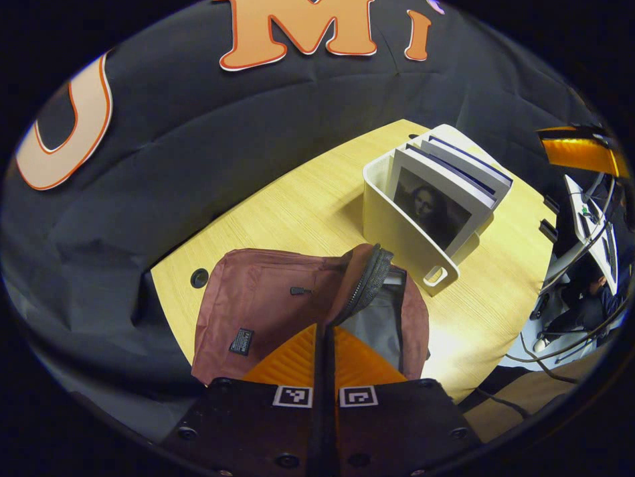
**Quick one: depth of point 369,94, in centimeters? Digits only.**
44.4

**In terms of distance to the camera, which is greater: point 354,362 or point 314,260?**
point 314,260

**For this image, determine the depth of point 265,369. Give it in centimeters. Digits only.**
8.3

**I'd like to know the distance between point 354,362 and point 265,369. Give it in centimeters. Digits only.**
4.5

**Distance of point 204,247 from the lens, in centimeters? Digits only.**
45.0

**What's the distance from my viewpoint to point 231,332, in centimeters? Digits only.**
26.9

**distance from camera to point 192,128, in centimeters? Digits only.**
25.4

